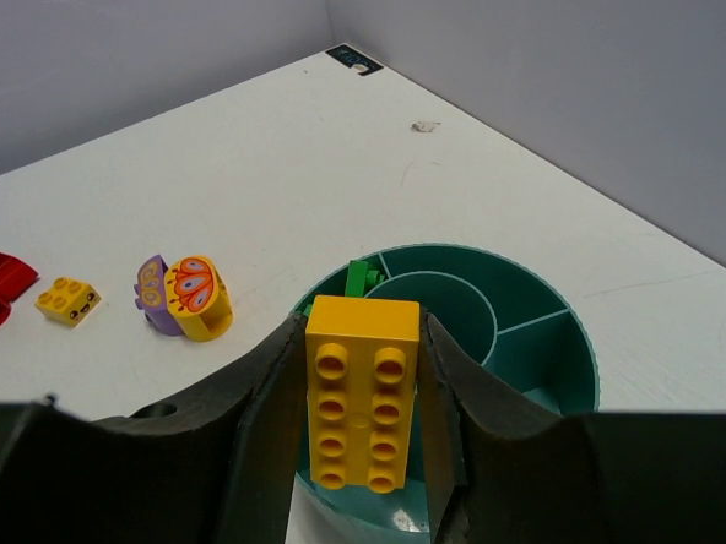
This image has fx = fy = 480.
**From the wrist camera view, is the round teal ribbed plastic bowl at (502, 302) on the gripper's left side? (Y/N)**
N

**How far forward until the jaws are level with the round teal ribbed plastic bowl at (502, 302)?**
approx. 7.3 centimetres

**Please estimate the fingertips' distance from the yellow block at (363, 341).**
approx. 1.8 centimetres

